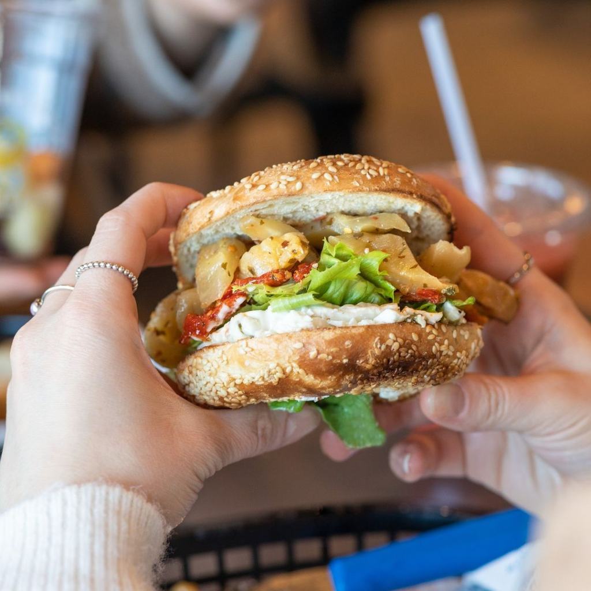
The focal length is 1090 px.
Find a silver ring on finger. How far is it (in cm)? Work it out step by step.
Location: (112, 268)
Opposite edges: (80, 265), (137, 277)
Apparent size = √((137 - 80)² + (277 - 265)²) = 58 px
True size ≈ 1.9 cm
Distance from the camera = focal length · true size / apparent size = 1090 · 1.9 / 58 = 35.7 cm
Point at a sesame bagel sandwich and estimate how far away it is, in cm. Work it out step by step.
Location: (322, 293)
Opposite edges: (154, 311), (509, 287)
Apparent size = √((509 - 154)² + (311 - 287)²) = 356 px
True size ≈ 12.3 cm
Distance from the camera = focal length · true size / apparent size = 1090 · 12.3 / 356 = 37.7 cm
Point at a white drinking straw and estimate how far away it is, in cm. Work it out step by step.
Location: (453, 108)
Opposite edges: (428, 14), (482, 205)
Apparent size = √((482 - 428)² + (205 - 14)²) = 198 px
True size ≈ 11.0 cm
Distance from the camera = focal length · true size / apparent size = 1090 · 11.0 / 198 = 60.6 cm
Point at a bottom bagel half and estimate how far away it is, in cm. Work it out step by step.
Location: (328, 362)
Opposite edges: (179, 378), (482, 346)
Apparent size = √((482 - 179)² + (378 - 346)²) = 305 px
True size ≈ 10.2 cm
Distance from the camera = focal length · true size / apparent size = 1090 · 10.2 / 305 = 36.5 cm
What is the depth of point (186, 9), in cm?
78.1
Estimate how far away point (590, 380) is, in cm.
40.9
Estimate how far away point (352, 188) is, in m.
0.37
